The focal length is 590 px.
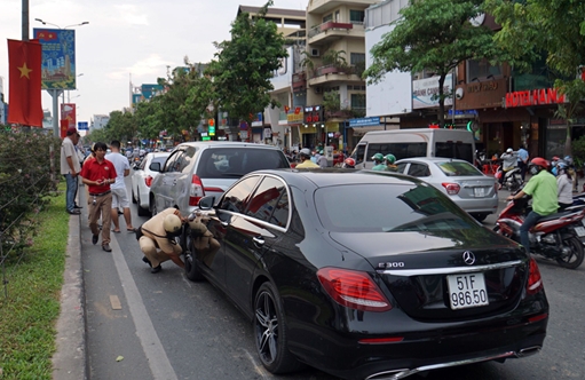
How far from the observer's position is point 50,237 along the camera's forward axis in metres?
9.90

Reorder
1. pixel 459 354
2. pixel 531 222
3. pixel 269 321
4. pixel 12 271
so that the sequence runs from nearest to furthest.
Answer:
pixel 459 354 → pixel 269 321 → pixel 12 271 → pixel 531 222

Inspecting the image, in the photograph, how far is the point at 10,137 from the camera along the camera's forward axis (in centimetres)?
1124

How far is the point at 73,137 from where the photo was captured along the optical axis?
1294cm

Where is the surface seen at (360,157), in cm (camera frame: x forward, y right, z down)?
(1954, 224, -108)

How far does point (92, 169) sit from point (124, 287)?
2.85 m

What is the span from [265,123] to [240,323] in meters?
55.6

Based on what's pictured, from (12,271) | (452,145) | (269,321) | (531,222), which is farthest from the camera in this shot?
(452,145)

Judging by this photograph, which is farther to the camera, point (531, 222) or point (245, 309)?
point (531, 222)

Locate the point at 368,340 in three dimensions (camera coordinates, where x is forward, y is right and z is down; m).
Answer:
(3.51, 0.45, 0.90)

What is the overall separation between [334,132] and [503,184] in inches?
979

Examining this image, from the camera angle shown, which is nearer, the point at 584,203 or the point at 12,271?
the point at 12,271

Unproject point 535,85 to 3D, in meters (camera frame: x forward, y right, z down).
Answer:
(25.61, 10.49, -4.52)

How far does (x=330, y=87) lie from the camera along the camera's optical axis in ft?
155

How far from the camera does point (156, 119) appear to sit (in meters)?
65.1

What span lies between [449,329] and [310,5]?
159 ft

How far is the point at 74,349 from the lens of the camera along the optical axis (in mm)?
4644

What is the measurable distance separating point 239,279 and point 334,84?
42017 mm

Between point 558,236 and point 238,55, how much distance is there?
26083mm

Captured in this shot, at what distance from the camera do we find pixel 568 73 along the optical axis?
14566 mm

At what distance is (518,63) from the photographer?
22.2 meters

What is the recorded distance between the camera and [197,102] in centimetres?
4507

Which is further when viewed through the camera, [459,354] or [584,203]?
[584,203]
